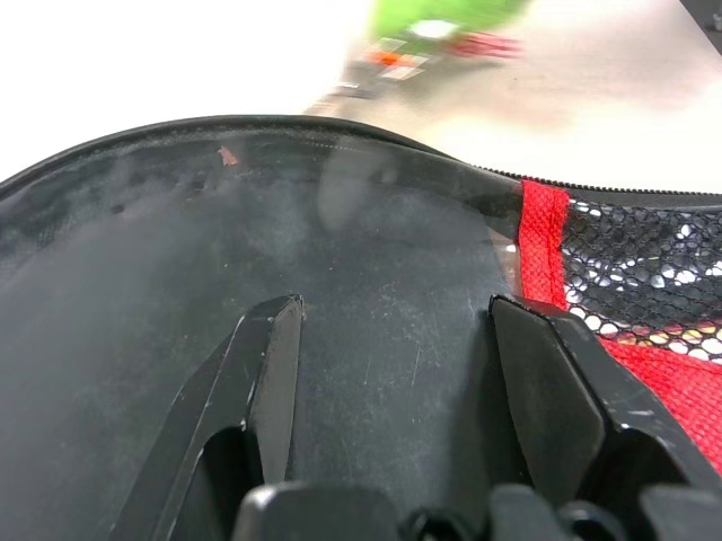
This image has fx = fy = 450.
From the camera, how far is the spot at <72, 236> in centimetres? Roughly is fine. Answer in JSON.
=> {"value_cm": 13}
From the camera, how far is the spot at <680, 273> in centimetres? Roughly is fine. Answer in JSON.
=> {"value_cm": 11}
From the camera, how far is the spot at <698, 175> in centimetres? Roughly is fine. Answer in JSON.
=> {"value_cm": 17}
From the camera, how far is the spot at <366, 179> in centimetres? Roughly is fine. Answer in JSON.
=> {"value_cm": 14}
From the camera, how far is the spot at <240, 401> in centimetres? Roughly is fine. Answer in JSON.
=> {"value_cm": 6}
From the camera, how far is the spot at <300, 185> in centimetres? Roughly is fine. Answer in JSON.
=> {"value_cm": 14}
